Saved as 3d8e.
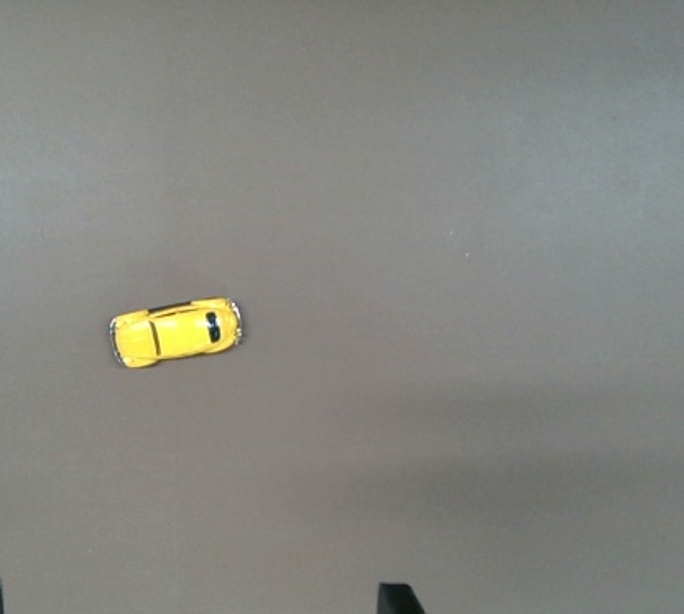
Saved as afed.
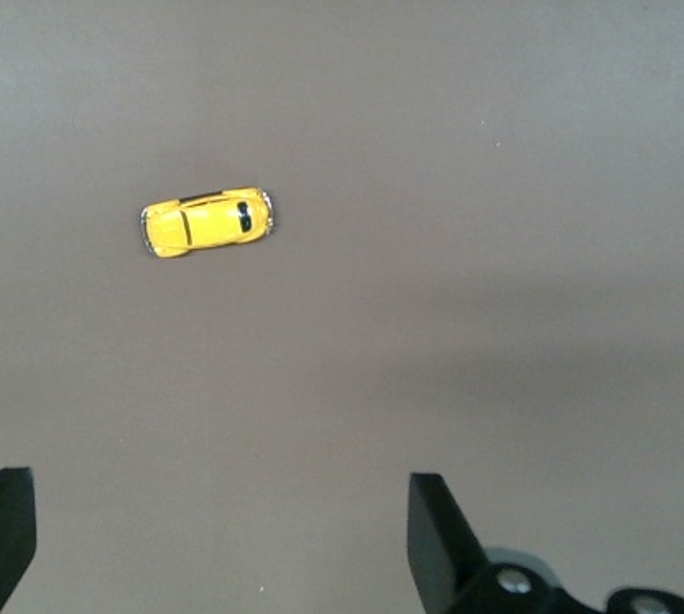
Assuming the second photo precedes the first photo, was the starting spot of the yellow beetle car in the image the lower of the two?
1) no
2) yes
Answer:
1
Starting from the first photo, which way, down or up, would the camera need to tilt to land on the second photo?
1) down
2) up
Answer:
1
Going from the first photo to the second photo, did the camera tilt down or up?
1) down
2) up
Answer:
1
